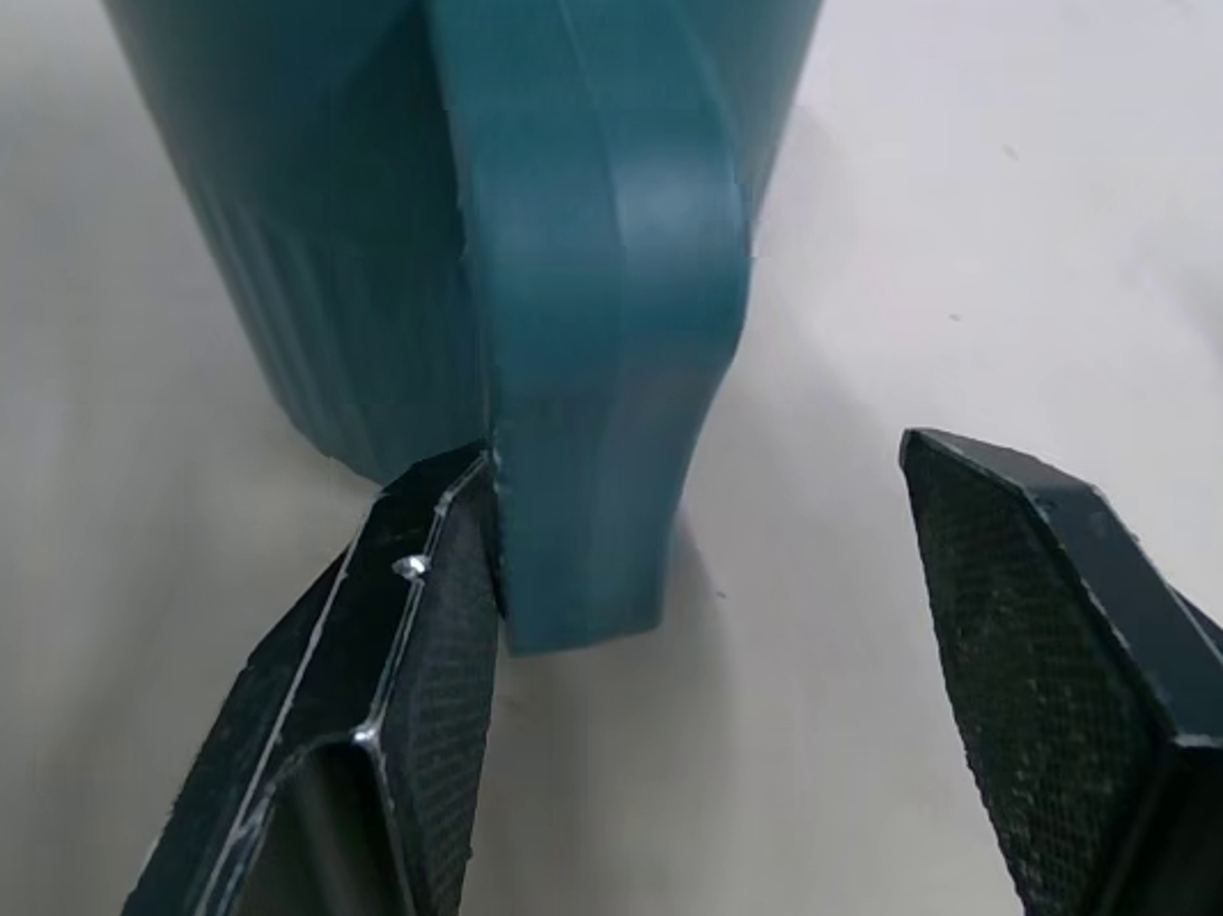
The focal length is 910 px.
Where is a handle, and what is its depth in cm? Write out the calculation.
Location: (590, 276)
Opposite edges: (476, 312), (749, 275)
Apparent size = √((749 - 476)² + (312 - 275)²) = 275 px
Real size ≈ 1.9 cm
Distance = focal length × real size / apparent size = 910 × 1.9 / 275 = 6.3 cm
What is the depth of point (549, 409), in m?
0.067
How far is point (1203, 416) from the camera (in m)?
0.144
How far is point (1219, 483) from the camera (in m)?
0.136
